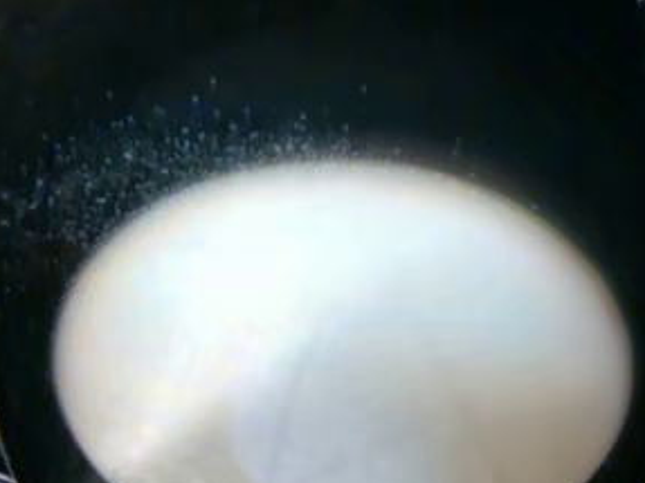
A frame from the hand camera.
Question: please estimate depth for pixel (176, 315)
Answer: 6.9 cm

